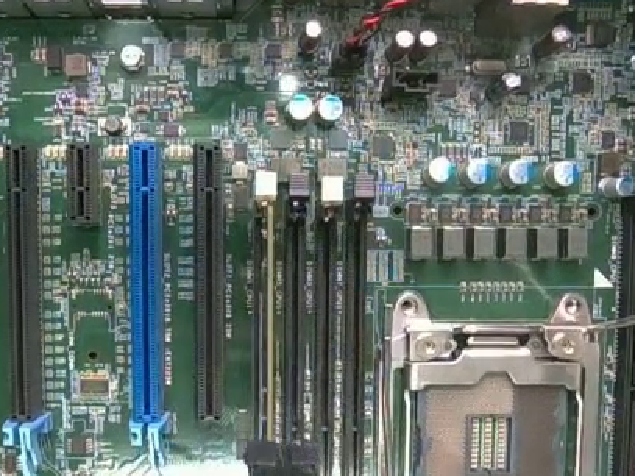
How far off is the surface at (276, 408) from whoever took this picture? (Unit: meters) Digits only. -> 0.205
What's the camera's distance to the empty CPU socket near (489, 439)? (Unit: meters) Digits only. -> 0.214
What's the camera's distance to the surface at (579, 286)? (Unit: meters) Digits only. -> 0.220
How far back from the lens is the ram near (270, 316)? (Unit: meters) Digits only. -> 0.205
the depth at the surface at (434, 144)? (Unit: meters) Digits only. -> 0.214
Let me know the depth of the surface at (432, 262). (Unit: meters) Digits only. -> 0.214
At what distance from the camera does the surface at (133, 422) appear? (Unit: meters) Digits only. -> 0.193
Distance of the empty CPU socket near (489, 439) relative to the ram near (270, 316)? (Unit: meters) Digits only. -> 0.087
